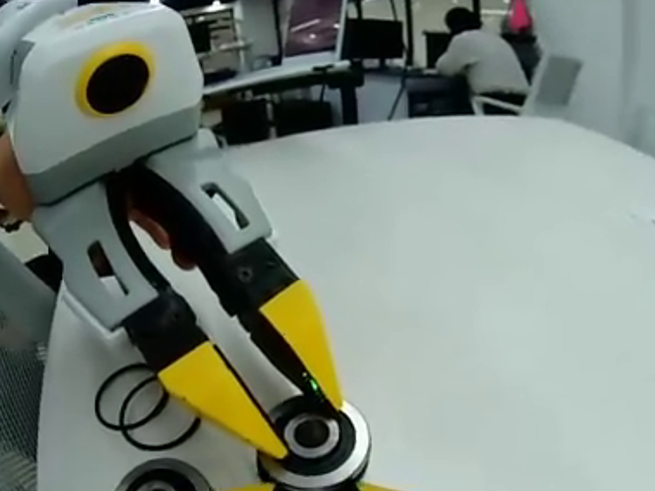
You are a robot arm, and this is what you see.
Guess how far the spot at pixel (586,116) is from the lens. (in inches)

57.2 in.

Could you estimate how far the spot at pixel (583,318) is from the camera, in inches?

7.4 in.

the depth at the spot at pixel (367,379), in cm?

16.4 cm.

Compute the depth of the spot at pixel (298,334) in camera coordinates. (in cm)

12.7 cm.

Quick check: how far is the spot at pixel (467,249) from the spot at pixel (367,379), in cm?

14.3 cm.

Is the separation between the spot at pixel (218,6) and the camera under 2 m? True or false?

False.

